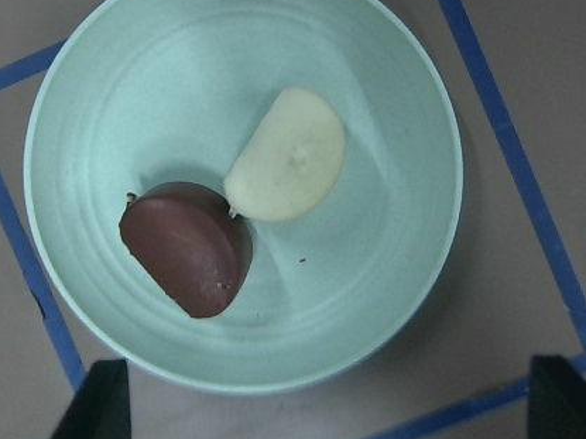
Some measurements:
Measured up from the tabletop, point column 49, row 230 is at 2 centimeters.
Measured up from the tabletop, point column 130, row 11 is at 2 centimeters.
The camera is 32 centimeters above the tabletop.
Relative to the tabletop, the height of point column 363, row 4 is 2 centimeters.
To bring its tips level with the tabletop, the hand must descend 16 centimeters.
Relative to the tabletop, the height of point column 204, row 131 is 0 centimeters.
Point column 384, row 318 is 2 centimeters above the tabletop.
